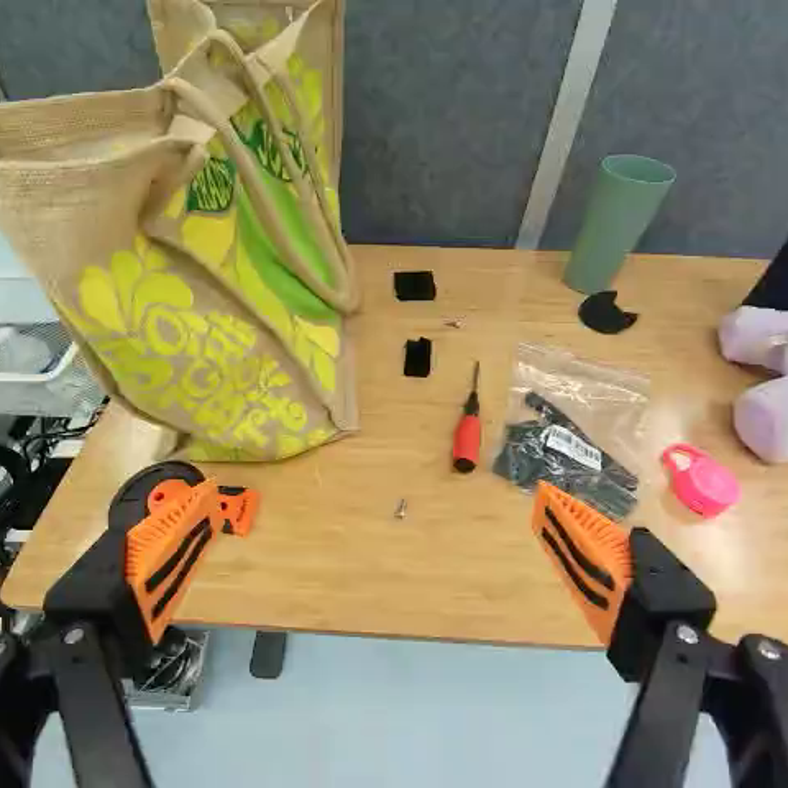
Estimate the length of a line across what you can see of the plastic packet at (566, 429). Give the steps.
Physical size ≈ 14.5 cm
Endpoints: (506, 417), (641, 445)
Size in the image = √((641 − 506)² + (445 − 417)²) = 138 px
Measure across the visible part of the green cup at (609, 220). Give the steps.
Physical size ≈ 7.8 cm
Endpoints: (587, 210), (640, 236)
Size in the image = √((640 − 587)² + (236 − 210)²) = 59 px
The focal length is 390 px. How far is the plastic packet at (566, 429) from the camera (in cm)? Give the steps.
Depth = focal length × physical size ÷ size in the image = 390 × 14.5 ÷ 138 = 41.0 cm
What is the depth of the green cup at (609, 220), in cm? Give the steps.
Depth = focal length × physical size ÷ size in the image = 390 × 7.8 ÷ 59 = 51.6 cm
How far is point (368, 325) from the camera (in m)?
0.554
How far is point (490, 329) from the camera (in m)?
0.550
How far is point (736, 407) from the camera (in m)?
0.435
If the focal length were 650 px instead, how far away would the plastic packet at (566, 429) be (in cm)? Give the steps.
Depth = focal length × physical size ÷ size in the image = 650 × 14.5 ÷ 138 = 68.3 cm
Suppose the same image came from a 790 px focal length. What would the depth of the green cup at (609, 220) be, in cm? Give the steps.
Depth = focal length × physical size ÷ size in the image = 790 × 7.8 ÷ 59 = 104.4 cm
